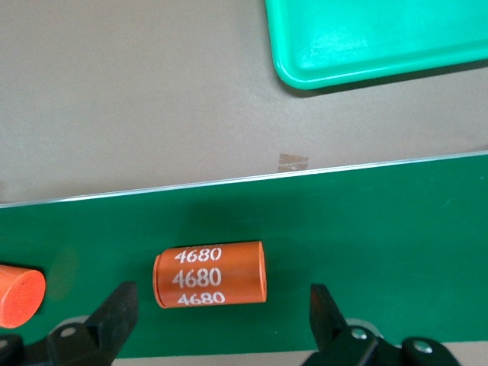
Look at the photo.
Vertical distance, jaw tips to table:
149 mm
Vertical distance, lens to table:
303 mm
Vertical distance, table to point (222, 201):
70 mm
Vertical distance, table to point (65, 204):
70 mm
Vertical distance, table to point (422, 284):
72 mm
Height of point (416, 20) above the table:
0 mm
